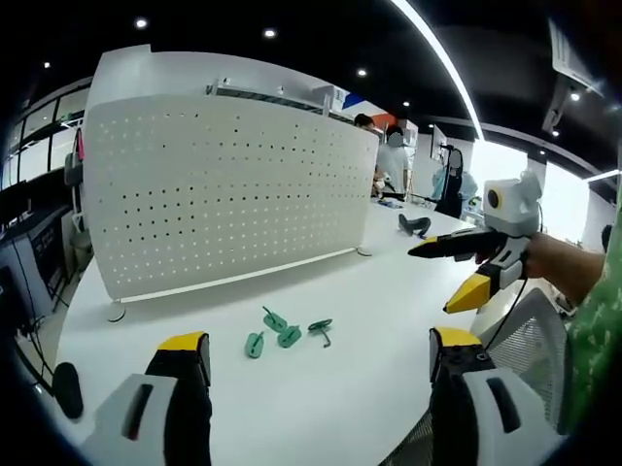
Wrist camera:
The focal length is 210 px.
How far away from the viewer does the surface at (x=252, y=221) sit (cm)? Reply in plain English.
40.2 centimeters or so.
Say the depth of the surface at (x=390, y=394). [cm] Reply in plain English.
The surface at (x=390, y=394) sits about 20.4 centimeters away.
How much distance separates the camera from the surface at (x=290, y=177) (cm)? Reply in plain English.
Depth: 42.0 centimeters.
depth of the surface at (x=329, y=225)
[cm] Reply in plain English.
I'd estimate 54.9 centimeters.
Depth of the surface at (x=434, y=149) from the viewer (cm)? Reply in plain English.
About 164.9 centimeters.
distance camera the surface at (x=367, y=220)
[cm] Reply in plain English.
104.5 centimeters from the camera.
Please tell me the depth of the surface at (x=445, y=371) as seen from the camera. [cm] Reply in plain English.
About 6.2 centimeters.
